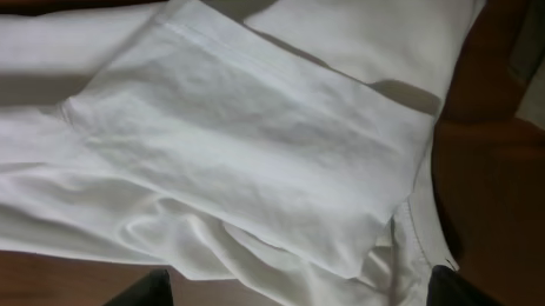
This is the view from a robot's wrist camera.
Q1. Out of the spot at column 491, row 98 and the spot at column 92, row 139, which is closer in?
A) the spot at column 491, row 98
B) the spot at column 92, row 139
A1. A) the spot at column 491, row 98

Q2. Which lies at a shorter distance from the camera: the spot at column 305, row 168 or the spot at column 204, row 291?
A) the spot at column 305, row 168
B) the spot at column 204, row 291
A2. A) the spot at column 305, row 168

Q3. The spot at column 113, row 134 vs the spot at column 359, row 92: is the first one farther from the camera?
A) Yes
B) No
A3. A) Yes

